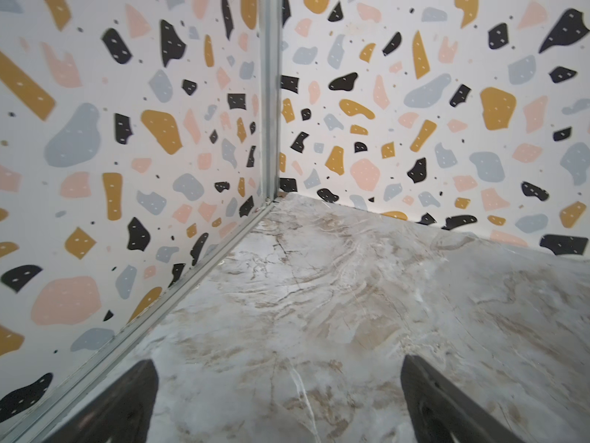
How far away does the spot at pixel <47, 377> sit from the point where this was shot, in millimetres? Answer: 231
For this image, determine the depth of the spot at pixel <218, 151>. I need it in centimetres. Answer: 40.9
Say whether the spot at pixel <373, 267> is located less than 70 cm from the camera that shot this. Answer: Yes
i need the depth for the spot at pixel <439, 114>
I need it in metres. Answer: 0.423
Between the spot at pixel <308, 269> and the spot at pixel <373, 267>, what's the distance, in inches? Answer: 3.7
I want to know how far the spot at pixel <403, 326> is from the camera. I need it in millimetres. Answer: 277
